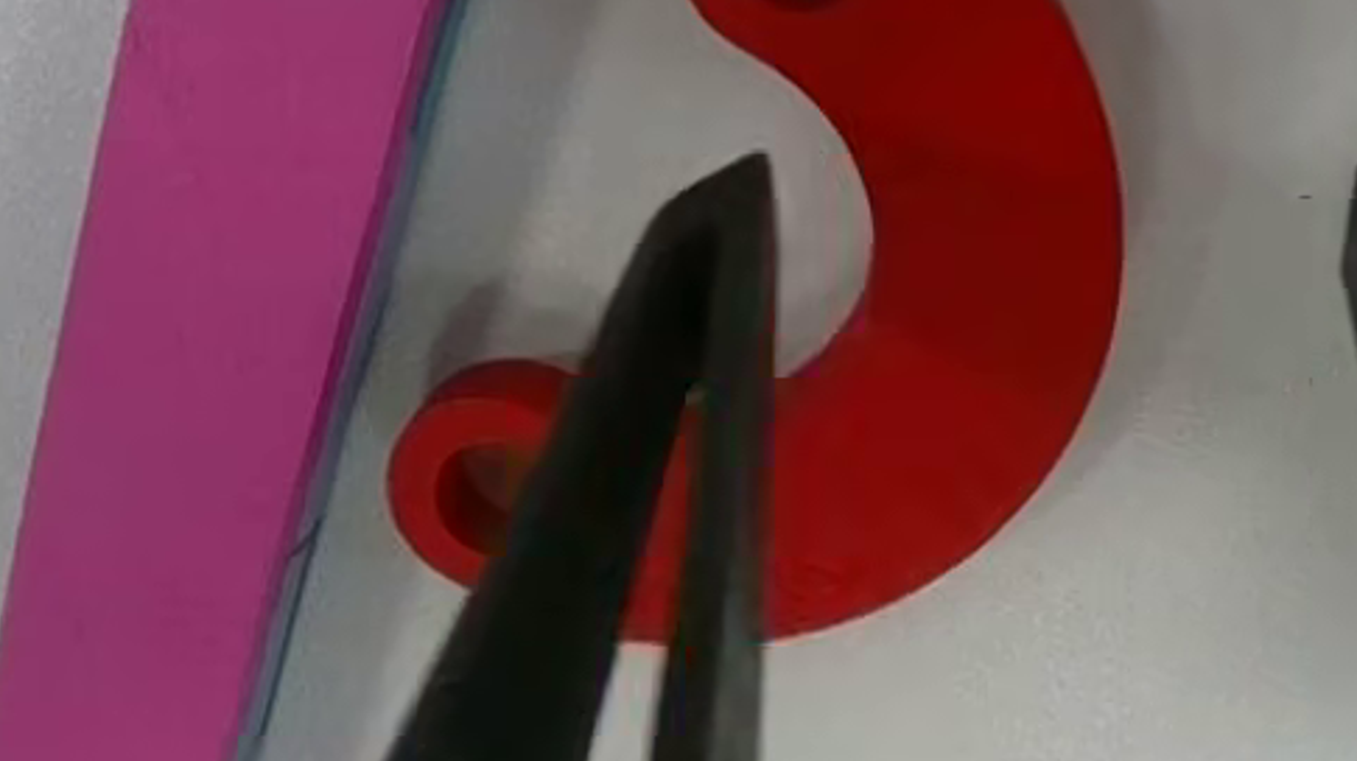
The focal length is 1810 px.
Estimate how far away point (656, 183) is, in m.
0.138
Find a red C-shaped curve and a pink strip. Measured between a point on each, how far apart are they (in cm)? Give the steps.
Red C-shaped curve: pixel (921, 418), depth ≈ 13.7 cm
Pink strip: pixel (264, 90), depth ≈ 12.6 cm
Gap in the image plane ≈ 5.1 cm
Depth gap = 13.7 − 12.6 = 1.1 cm
Total distance = √(gap in the image plane² + depth gap²) = √(5.1² + 1.1²) = 5.2 cm
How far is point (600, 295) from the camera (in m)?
0.142
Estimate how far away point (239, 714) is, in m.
0.145
